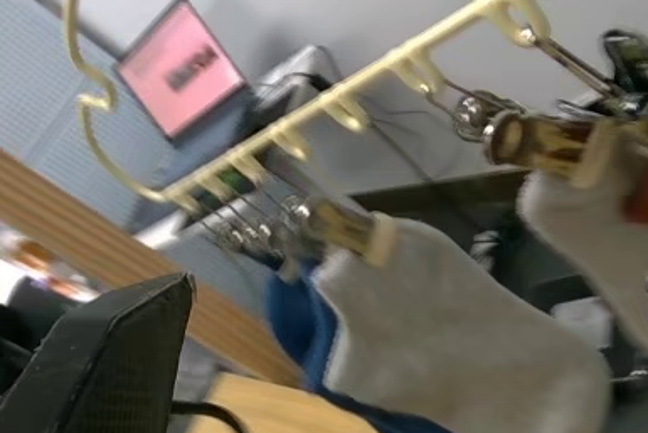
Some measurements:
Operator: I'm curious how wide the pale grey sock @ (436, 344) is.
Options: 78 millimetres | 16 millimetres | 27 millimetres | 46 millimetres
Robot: 78 millimetres
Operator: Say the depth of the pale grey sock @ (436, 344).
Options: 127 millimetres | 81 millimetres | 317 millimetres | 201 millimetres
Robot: 317 millimetres
